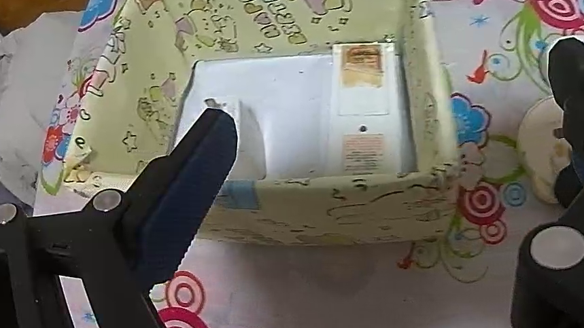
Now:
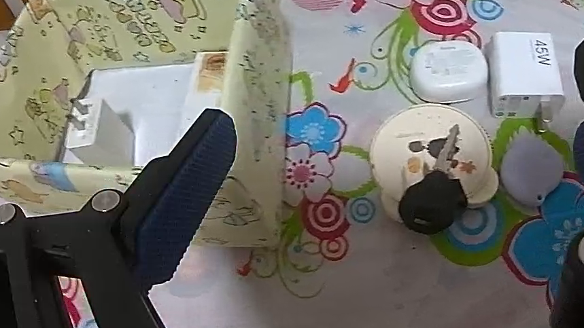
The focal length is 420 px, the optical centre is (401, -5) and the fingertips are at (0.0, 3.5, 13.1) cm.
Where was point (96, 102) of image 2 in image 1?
[233, 102]
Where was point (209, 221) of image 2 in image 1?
[399, 220]
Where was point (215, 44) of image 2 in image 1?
[354, 36]
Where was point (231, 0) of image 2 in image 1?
out of view
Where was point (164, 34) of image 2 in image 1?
[297, 26]
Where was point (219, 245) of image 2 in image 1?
[386, 241]
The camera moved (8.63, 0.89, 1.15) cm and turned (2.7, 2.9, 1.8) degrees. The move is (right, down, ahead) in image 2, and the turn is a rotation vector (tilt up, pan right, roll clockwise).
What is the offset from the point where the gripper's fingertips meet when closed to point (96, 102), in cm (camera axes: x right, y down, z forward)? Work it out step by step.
Same point in image 1: (233, 102)
Lens distortion: too large to triangulate
Estimated depth ~ 21.3 cm
Right of the camera ~ -19.8 cm
Down from the camera ~ 7.0 cm
Offset = (right, down, depth) - fingertips = (-19.8, 7.0, 21.3) - (0.0, 3.5, 13.1) = (-19.8, 3.5, 8.2) cm
Would closing now pinch that exact spot? no
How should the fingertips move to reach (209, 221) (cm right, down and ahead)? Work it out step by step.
Same point in image 1: (399, 220)
Lens distortion: too large to triangulate
Estimated depth ~ 16.2 cm
Right of the camera ~ -9.1 cm
Down from the camera ~ 10.7 cm
Offset = (right, down, depth) - fingertips = (-9.1, 10.7, 16.2) - (0.0, 3.5, 13.1) = (-9.1, 7.2, 3.1) cm
Would closing now pinch that exact spot? no
